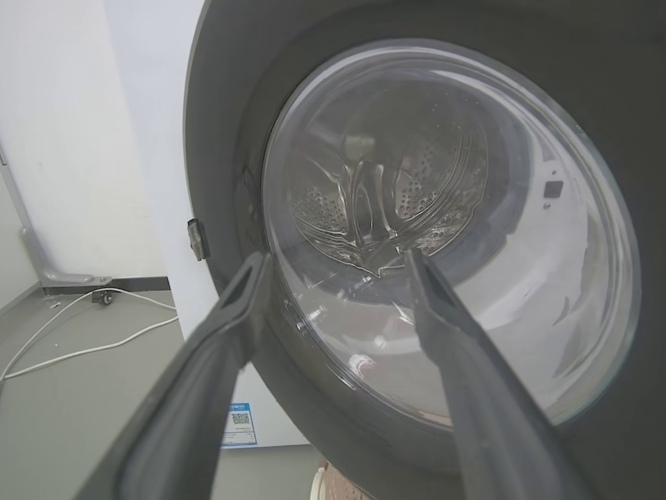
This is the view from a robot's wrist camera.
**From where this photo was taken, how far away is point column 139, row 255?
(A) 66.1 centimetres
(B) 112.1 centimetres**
B

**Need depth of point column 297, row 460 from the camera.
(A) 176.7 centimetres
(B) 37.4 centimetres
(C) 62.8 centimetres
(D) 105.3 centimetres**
C

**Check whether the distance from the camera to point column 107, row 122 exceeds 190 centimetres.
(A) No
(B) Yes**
A

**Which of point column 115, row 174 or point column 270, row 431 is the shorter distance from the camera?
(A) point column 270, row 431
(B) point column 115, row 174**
A

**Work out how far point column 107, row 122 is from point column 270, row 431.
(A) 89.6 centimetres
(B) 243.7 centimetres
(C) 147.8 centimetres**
A

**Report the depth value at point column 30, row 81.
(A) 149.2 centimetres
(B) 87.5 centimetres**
B

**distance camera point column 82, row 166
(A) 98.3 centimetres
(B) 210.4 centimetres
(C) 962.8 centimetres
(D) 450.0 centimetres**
A

